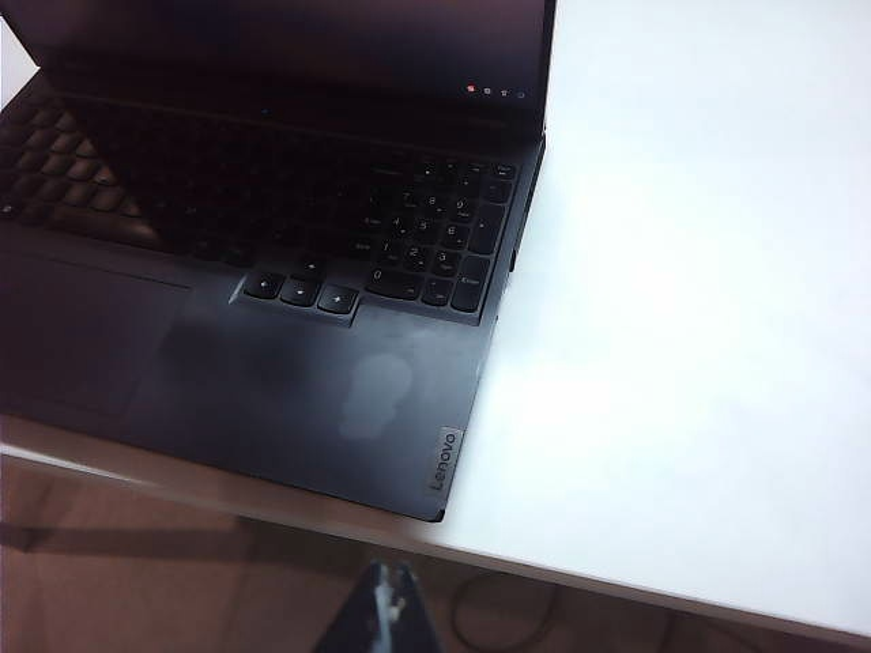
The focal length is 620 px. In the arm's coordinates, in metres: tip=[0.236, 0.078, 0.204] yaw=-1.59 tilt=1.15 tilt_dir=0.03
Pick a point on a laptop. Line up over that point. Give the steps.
Laptop: pixel (264, 197)
Spot straight below the gripper: below the picture
Error right in the picture ≈ -0.115 m
Error up in the picture ≈ 0.236 m
Picture right, in the arm's axes = (cos(yaw), sin(yaw)) = (cos(-1.59), sin(-1.59)) = (-0.019, -1.000)
Picture up, in the arm's axes = (-sin(yaw), cos(yaw)) = (1.000, -0.019)
Move = error right × picture right + error up × picture up = -0.115 × (-0.019, -1.000) + 0.236 × (1.000, -0.019) = (0.238, 0.111) m
Goal = tip + move = (0.236, 0.078) + (0.238, 0.111) = (0.474, 0.189) m
Length of the move = √(0.238² + 0.111²) = 0.263 m
Lined up before the move (within 0.02 m)? 0.263 ≥ 0.02, so no
